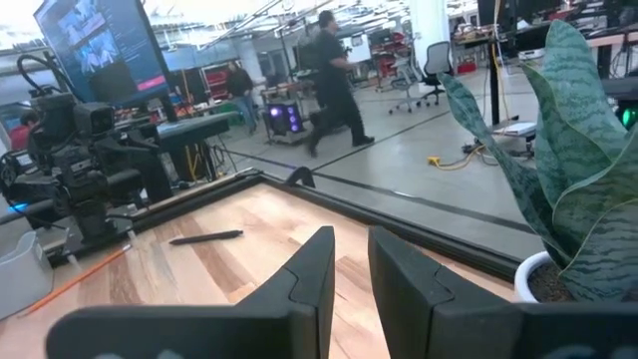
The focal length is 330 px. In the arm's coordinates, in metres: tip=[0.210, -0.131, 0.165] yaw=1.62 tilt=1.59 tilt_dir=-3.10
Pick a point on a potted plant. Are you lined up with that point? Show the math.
Potted plant: at (576, 192)
Spot straight below the gripper: below the picture
Gap right in the picture ≈ 0.124 m
Gap up in the picture ≈ 0.062 m
Picture right, in the arm's axes = (cos(yaw), sin(yaw)) = (cos(1.62), sin(1.62)) = (-0.049, 0.999)
Picture up, in the arm's axes = (-sin(yaw), cos(yaw)) = (-0.999, -0.049)
Move = gap right · picture right + gap up · picture up = 0.124 · (-0.049, 0.999) + 0.062 · (-0.999, -0.049) = (-0.068, 0.121) m
Goal = tip + move = (0.210, -0.131) + (-0.068, 0.121) = (0.142, -0.010) m
Distance to move = √((-0.068)² + 0.121²) = 0.139 m
Lined up (within 0.02 m)? 0.139 ≥ 0.02, so no
